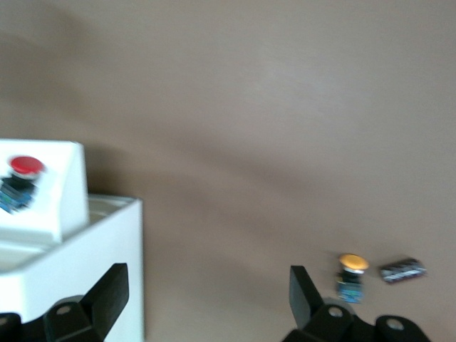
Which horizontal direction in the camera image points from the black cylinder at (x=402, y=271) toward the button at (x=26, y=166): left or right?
Left.
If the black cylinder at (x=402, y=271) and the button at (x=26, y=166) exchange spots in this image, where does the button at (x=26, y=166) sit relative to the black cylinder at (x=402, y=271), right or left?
Right.
